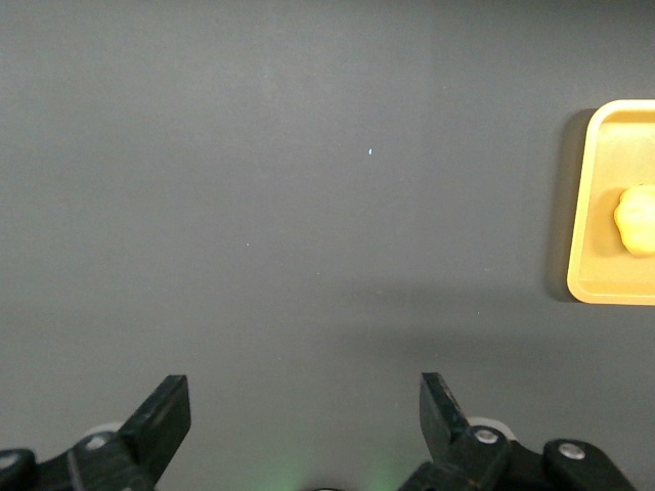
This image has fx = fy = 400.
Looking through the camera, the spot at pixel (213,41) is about 20.9 inches away.
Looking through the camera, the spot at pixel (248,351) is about 24.1 inches away.
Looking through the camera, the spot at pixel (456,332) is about 23.1 inches away.
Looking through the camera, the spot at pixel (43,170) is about 22.8 inches away.
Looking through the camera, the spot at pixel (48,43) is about 21.4 inches away.
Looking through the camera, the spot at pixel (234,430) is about 25.2 inches away.
